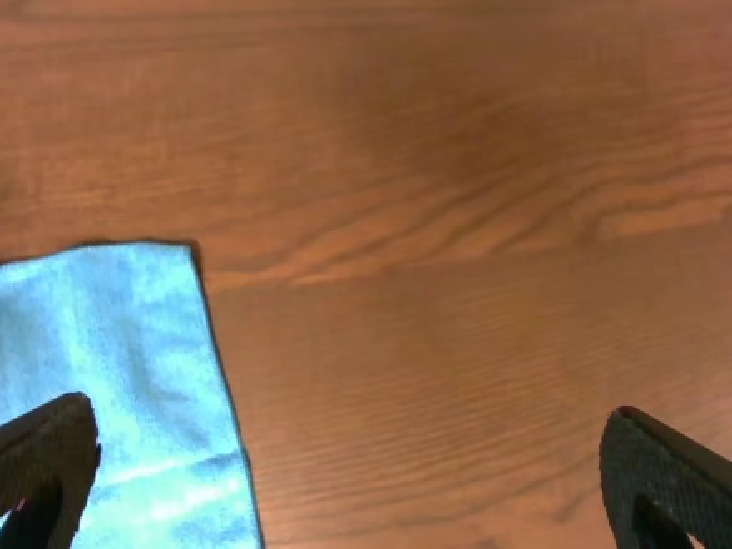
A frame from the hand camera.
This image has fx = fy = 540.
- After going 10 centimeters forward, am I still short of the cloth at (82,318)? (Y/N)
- Y.
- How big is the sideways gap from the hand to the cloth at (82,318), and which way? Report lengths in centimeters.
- My estimate is 17.7 centimeters left.
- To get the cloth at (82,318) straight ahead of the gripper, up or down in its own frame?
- Move the gripper down.
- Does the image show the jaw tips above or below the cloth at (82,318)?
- In the image, the jaw tips are below the cloth at (82,318).
